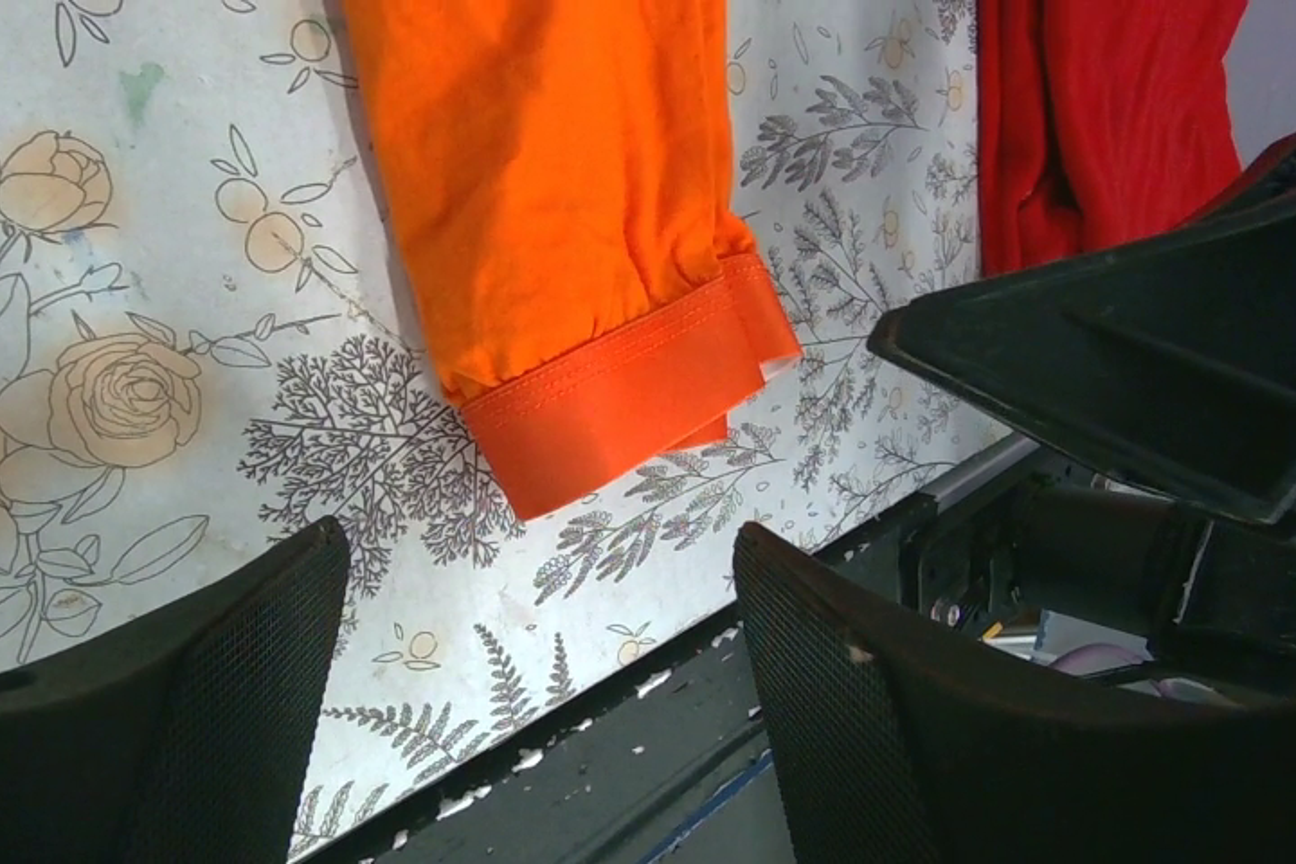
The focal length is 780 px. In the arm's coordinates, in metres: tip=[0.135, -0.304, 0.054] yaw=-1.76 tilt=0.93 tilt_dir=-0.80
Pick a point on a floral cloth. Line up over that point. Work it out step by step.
Floral cloth: at (108, 382)
Spot straight below the gripper: (420, 491)
Gap right in the picture ≈ -0.065 m
Gap up in the picture ≈ 0.029 m
Picture right, in the arm's axes = (cos(yaw), sin(yaw)) = (cos(-1.76), sin(-1.76)) = (-0.188, -0.982)
Picture up, in the arm's axes = (-sin(yaw), cos(yaw)) = (0.982, -0.188)
Move = gap right × picture right + gap up × picture up = -0.065 × (-0.188, -0.982) + 0.029 × (0.982, -0.188) = (0.041, 0.058) m
Target = tip + move = (0.135, -0.304) + (0.041, 0.058) = (0.176, -0.246) m
Distance to move = √(0.041² + 0.058²) = 0.071 m
Lined up to begin with (within 0.02 m)? 0.071 ≥ 0.02, so no
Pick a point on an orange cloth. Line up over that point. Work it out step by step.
Orange cloth: at (605, 324)
Spot straight below the gripper: (420, 491)
Gap right in the picture ≈ 0.033 m
Gap up in the picture ≈ 0.040 m
Picture right, in the arm's axes = (cos(yaw), sin(yaw)) = (cos(-1.76), sin(-1.76)) = (-0.188, -0.982)
Picture up, in the arm's axes = (-sin(yaw), cos(yaw)) = (0.982, -0.188)
Move = gap right × picture right + gap up × picture up = 0.033 × (-0.188, -0.982) + 0.040 × (0.982, -0.188) = (0.033, -0.040) m
Target = tip + move = (0.135, -0.304) + (0.033, -0.040) = (0.168, -0.344) m
Distance to move = √(0.033² + (-0.040)²) = 0.052 m
Lined up to begin with (within 0.02 m)? 0.052 ≥ 0.02, so no
